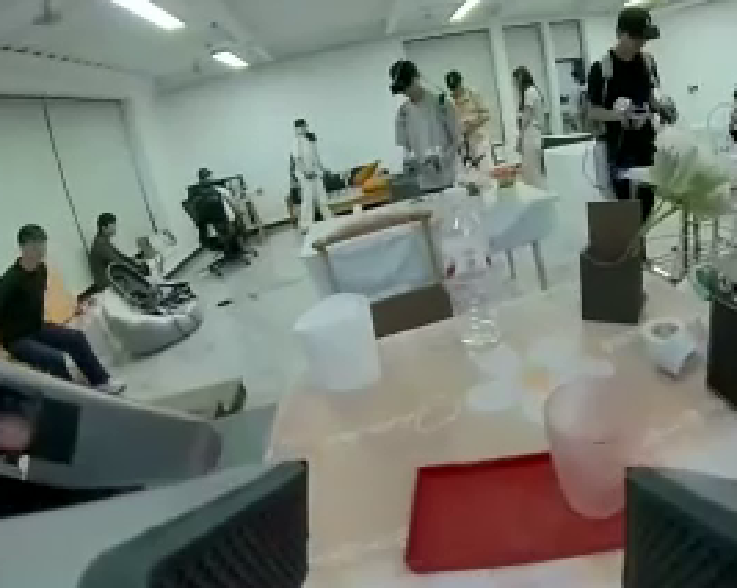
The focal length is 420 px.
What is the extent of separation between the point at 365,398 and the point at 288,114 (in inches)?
193.92

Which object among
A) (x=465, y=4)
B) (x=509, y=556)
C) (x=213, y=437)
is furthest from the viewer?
(x=465, y=4)

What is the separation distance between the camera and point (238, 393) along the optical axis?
2.277m

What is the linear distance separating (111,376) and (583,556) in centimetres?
350.9

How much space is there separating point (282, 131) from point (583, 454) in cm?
518.0

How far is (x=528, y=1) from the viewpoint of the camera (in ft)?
13.381

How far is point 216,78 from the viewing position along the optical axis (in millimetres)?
4761

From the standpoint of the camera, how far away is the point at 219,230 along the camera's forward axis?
14.873ft

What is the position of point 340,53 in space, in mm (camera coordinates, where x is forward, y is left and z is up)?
(4587, 425, 2857)

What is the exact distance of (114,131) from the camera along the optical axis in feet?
15.180

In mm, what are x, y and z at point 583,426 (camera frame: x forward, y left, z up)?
(296, -167, -110)

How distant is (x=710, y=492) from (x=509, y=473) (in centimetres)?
33.1

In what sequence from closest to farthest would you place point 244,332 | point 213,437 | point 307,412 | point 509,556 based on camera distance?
point 213,437, point 509,556, point 307,412, point 244,332

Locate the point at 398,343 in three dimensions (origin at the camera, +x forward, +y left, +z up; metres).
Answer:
(0.640, -0.045, -0.077)

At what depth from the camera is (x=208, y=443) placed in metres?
0.162

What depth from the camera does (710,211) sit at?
42.4 cm

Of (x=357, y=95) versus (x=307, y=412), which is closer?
(x=307, y=412)

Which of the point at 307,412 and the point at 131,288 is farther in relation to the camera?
the point at 131,288

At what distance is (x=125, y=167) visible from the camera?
478.6cm

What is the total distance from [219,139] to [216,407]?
384.8cm

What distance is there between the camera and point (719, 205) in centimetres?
41.5

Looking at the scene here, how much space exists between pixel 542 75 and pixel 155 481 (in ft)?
17.617
